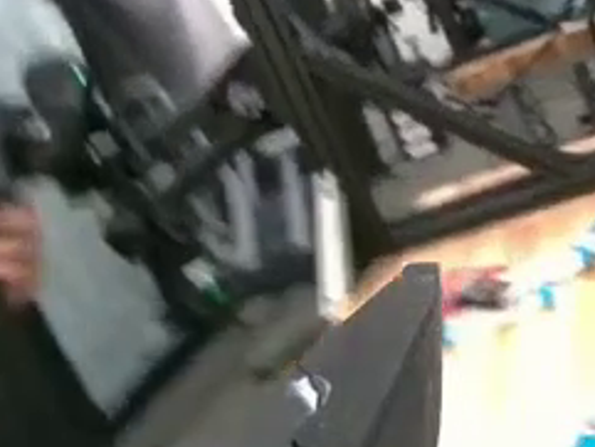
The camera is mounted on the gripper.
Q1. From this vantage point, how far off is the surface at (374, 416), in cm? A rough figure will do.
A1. 7 cm.

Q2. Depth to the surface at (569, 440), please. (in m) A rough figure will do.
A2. 0.42 m.

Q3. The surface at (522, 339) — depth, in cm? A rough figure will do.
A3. 54 cm.

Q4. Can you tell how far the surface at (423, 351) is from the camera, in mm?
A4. 80 mm.

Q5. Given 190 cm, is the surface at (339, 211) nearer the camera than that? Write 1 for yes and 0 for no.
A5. 1

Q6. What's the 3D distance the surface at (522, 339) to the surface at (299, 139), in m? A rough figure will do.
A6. 0.34 m.

